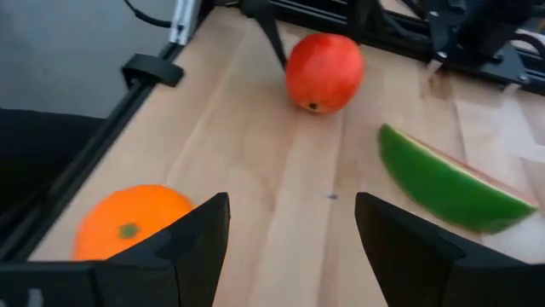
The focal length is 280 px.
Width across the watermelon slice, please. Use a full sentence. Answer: From the image, the width of the watermelon slice is estimated at 5.1 cm.
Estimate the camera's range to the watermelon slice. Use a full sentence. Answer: The watermelon slice lies at roughly 23.2 cm from the camera.
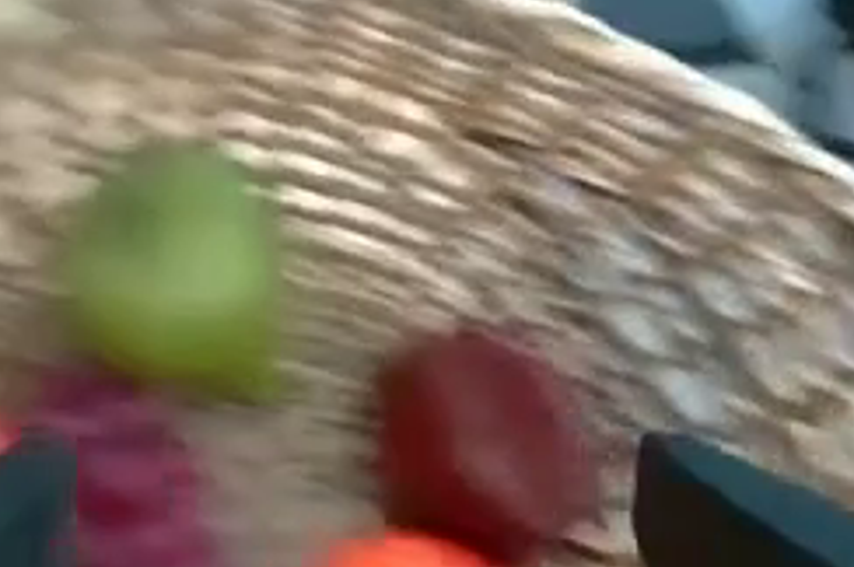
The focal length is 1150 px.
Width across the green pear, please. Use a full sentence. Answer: From the image, the width of the green pear is estimated at 7.1 cm.
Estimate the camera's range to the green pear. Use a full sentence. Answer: The green pear lies at roughly 34.3 cm from the camera.
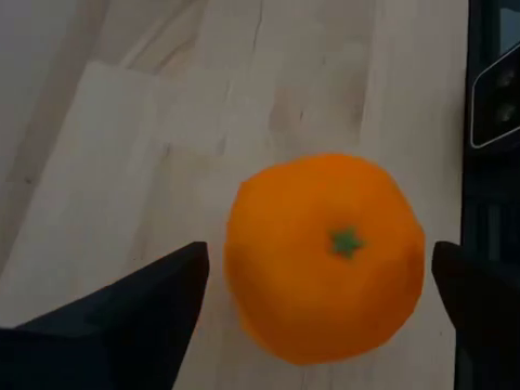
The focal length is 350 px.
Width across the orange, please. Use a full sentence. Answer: From the image, the width of the orange is estimated at 6.9 cm.
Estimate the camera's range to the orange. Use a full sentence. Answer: The orange lies at roughly 10.8 cm from the camera.
